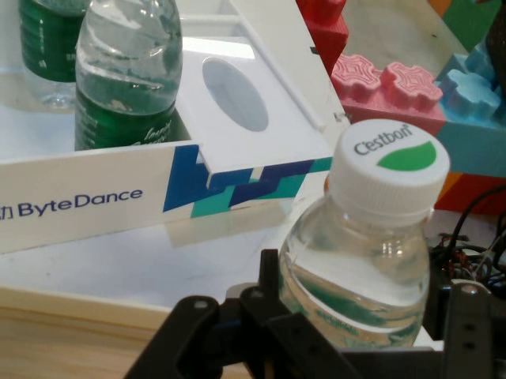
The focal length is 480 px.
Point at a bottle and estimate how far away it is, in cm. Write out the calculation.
Location: (129, 67)
Edge pixels: (77, 75), (180, 75)
Size in pixels = 180 - 77 = 103 px
Real size ≈ 5.7 cm
Depth = focal length * real size / size in pixels = 480 * 5.7 / 103 = 26.6 cm
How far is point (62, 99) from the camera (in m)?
0.391
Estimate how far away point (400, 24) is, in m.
2.055
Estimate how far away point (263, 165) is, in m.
0.312
